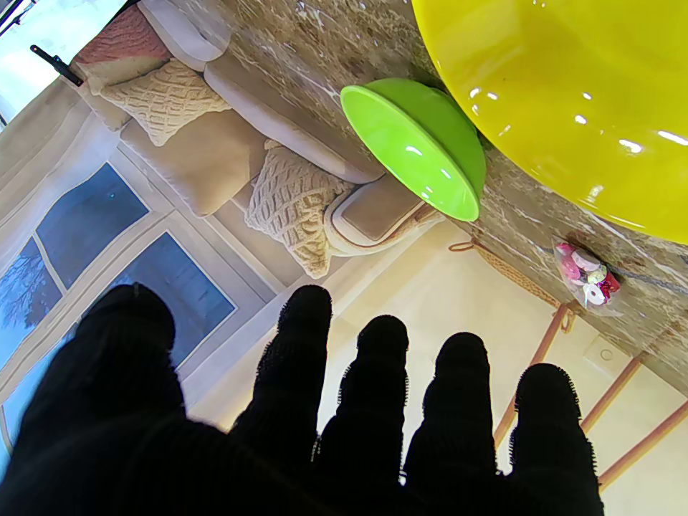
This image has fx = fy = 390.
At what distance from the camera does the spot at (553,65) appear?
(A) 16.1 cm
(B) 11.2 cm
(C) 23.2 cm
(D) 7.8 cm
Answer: A
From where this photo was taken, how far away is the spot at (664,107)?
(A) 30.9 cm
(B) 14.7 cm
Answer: B
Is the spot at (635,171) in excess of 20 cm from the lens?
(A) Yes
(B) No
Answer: B
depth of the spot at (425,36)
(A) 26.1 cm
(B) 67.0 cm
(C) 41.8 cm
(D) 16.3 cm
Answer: D
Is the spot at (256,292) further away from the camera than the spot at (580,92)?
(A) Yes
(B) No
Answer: A
